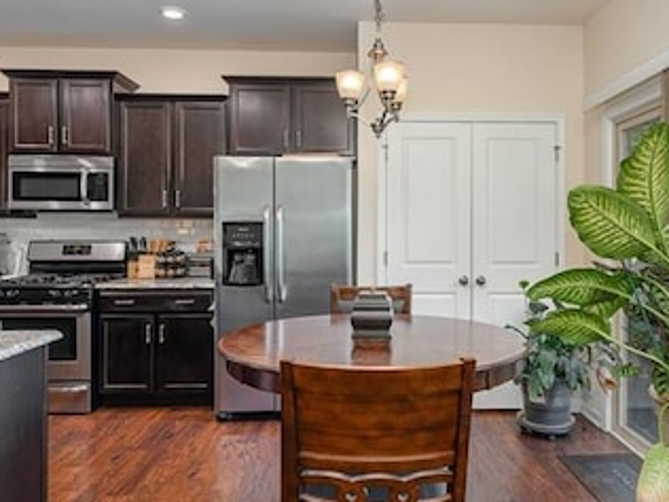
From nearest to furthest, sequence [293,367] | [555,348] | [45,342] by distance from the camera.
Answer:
[293,367], [45,342], [555,348]

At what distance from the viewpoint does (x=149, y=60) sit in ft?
16.2

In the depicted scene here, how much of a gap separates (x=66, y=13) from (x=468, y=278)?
3.33 metres

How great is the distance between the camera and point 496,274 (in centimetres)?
409

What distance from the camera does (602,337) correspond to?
203 cm

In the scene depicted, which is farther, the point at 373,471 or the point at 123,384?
the point at 123,384

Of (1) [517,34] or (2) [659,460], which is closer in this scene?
(2) [659,460]

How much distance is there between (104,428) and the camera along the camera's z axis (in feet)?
13.2

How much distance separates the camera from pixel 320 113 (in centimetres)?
434

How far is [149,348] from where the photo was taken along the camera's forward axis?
439cm

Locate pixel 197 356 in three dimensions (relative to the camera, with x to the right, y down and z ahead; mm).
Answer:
(-973, 756, 4374)

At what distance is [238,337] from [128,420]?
2.43 m

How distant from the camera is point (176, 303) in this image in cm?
437

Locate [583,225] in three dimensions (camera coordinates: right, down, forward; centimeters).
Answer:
(90, -9, 202)

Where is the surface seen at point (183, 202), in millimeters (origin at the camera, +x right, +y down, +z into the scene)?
(-1168, -395, 4655)

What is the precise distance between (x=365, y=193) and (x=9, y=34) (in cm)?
303

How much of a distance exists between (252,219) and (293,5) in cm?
146

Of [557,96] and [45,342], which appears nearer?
[45,342]

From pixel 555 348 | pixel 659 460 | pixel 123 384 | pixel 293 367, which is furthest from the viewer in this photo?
pixel 123 384

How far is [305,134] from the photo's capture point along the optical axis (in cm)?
436

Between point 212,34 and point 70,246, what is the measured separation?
2.04 metres

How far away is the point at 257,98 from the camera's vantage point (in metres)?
4.37

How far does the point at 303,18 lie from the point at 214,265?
184 centimetres
